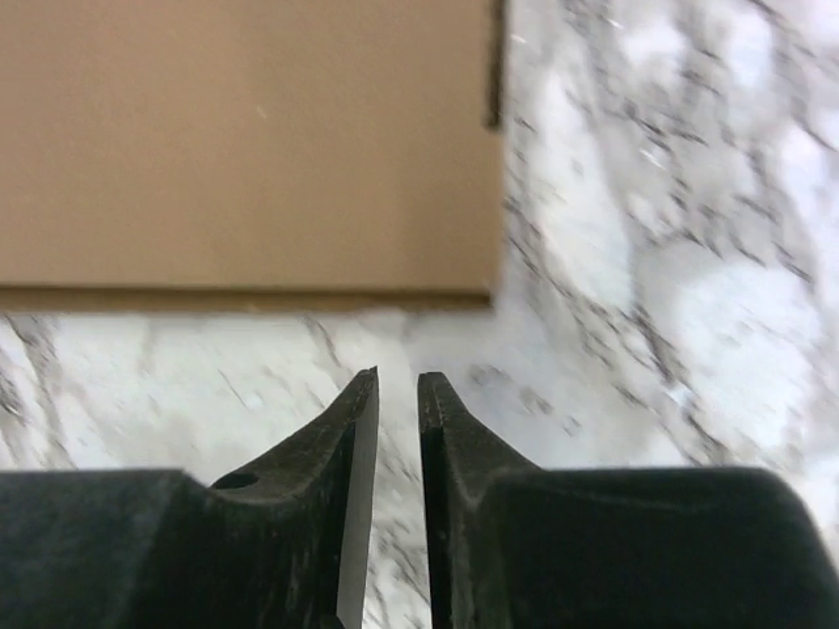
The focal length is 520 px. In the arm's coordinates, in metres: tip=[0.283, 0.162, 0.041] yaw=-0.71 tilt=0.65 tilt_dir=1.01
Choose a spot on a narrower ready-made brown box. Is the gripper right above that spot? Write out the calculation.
Narrower ready-made brown box: at (228, 153)
Going straight down, the gripper lands at: (410, 349)
Error right in the image ≈ -0.046 m
Error up in the image ≈ 0.063 m
Image right, in the arm's axes = (cos(yaw), sin(yaw)) = (cos(-0.71), sin(-0.71)) = (0.758, -0.652)
Image up, in the arm's axes = (-sin(yaw), cos(yaw)) = (0.652, 0.758)
Move = error right × image right + error up × image up = -0.046 × (0.758, -0.652) + 0.063 × (0.652, 0.758) = (0.006, 0.078) m
New position = tip + move = (0.283, 0.162) + (0.006, 0.078) = (0.289, 0.240) m
Length of the move = √(0.006² + 0.078²) = 0.078 m
Lined up (within 0.02 m)? 0.078 ≥ 0.02, so no
